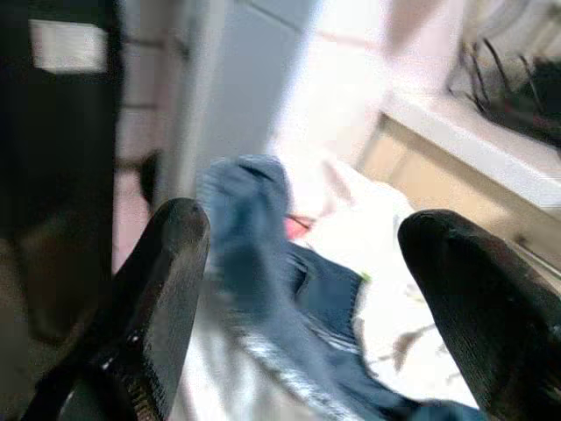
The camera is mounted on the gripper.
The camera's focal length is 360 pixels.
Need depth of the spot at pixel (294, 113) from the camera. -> 15.5 inches
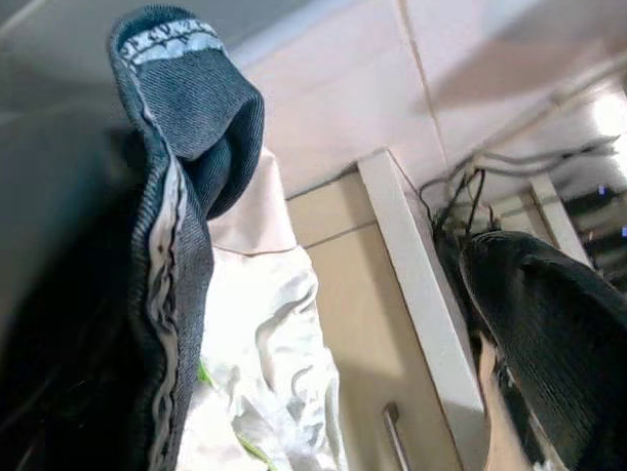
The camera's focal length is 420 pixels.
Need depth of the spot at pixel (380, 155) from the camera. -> 16.0 inches
